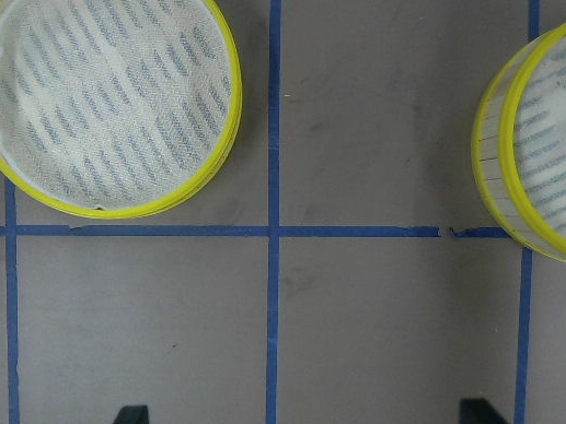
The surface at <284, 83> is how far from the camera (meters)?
0.46 m
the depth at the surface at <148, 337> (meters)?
0.47 m
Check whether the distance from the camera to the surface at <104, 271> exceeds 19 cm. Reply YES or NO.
YES
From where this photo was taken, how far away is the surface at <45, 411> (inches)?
18 in
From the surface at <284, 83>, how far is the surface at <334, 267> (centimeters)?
18 cm
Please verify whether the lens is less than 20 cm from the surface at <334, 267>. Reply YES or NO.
NO
